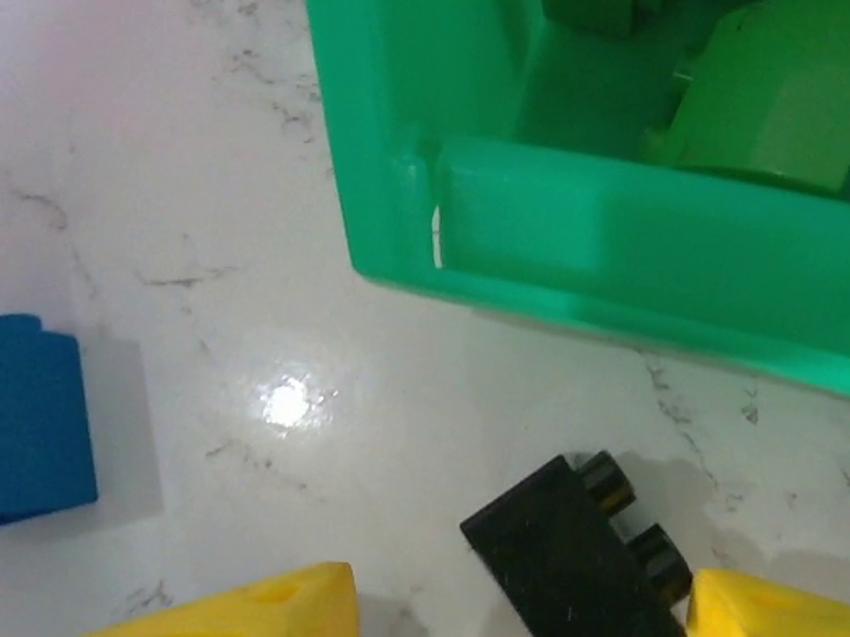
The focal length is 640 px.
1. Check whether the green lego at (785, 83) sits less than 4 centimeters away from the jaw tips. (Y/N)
N
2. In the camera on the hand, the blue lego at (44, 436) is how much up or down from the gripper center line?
0.2 centimeters up
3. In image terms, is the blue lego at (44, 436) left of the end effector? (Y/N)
Y
